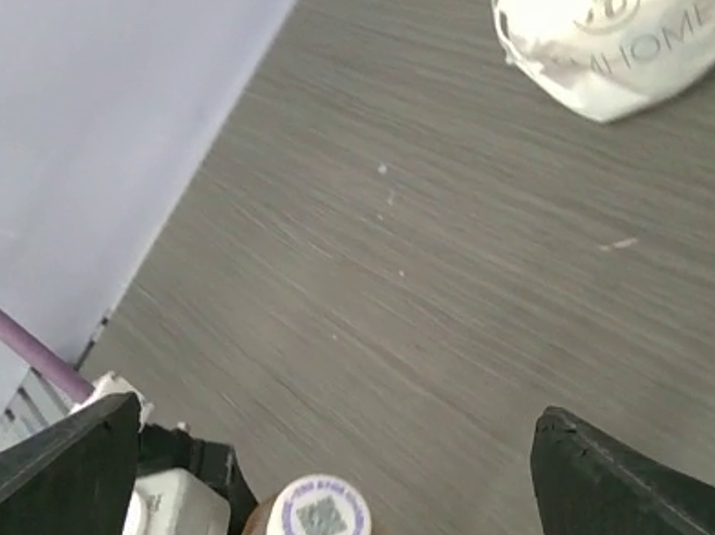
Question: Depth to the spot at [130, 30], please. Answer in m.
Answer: 0.702 m

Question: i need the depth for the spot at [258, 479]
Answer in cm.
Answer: 55.2 cm

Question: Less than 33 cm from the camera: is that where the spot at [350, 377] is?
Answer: nope

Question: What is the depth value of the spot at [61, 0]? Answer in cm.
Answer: 65.3 cm

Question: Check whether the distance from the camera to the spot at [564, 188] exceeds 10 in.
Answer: yep

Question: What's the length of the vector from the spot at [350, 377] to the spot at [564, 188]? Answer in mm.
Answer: 203 mm

